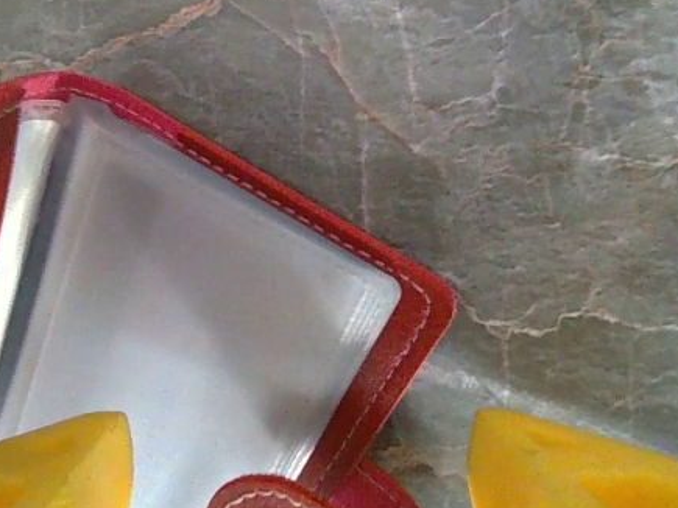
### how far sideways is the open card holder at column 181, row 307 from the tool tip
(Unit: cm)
left: 2.2 cm

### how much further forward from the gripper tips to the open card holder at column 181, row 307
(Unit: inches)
1.1 in

